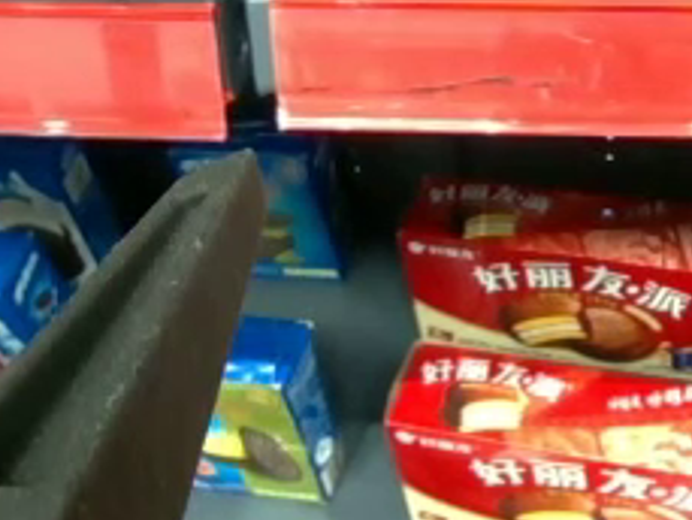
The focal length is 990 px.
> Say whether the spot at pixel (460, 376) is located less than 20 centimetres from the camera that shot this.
no
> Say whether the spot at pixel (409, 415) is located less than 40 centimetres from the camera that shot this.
no
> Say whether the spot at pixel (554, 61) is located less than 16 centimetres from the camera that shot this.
no
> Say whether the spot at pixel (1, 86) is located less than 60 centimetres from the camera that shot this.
yes
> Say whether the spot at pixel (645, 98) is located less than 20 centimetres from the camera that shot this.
no
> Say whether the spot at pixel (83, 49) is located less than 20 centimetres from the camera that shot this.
no
